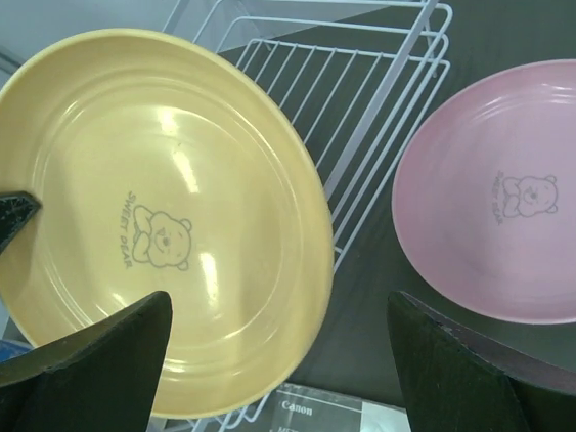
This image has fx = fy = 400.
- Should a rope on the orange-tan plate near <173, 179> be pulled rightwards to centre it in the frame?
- yes
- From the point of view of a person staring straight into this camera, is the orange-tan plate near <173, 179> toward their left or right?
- right
